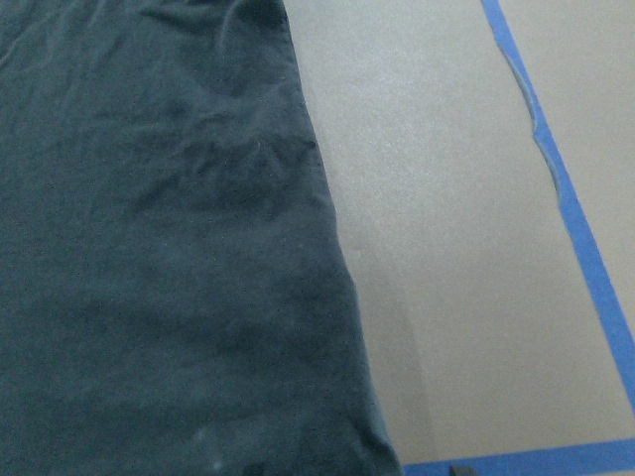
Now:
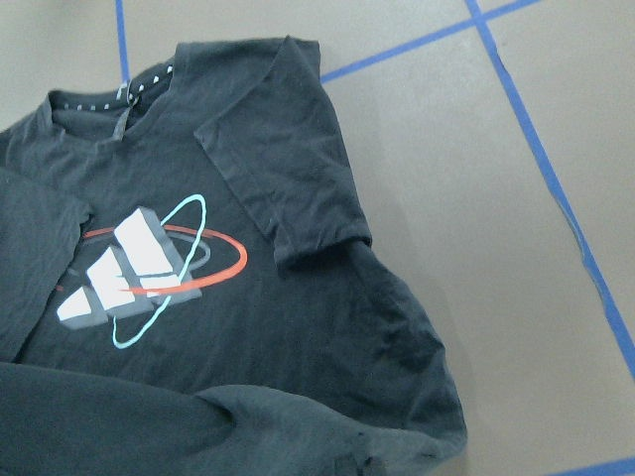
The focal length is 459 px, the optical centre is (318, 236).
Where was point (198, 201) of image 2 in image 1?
out of view
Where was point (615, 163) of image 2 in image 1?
[594, 22]
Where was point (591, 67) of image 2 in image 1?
out of view
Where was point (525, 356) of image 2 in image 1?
[421, 259]
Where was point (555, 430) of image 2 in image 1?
[452, 389]
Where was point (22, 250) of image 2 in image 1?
out of view
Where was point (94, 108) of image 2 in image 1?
out of view
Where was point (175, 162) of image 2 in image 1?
out of view
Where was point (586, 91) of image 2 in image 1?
out of view
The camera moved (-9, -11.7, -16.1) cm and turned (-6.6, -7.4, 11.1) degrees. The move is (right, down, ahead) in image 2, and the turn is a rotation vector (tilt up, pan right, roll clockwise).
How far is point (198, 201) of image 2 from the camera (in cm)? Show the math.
Match in image 1: out of view, so can't triangulate
Depth ≈ 47.5 cm
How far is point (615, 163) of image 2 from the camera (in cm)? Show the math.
Match in image 1: (594, 22)
Lens distortion: small
With the camera's turn undone = (594, 22) rotated by (6.6, 7.4, -11.1) degrees = (645, -136)
Parallax in y = -136 − 163 = -299 px
Pixels from centre = -136 − 236 = -372 px
Depth = (focal length × move down − pixels from centre × move ahead) / parallax = (459 × (-11.7) − (-372) × (-16.1)) / (-299) = (-5370.3 − 5989.2) / (-299) = -11359.5 / (-299) = 38.0 cm
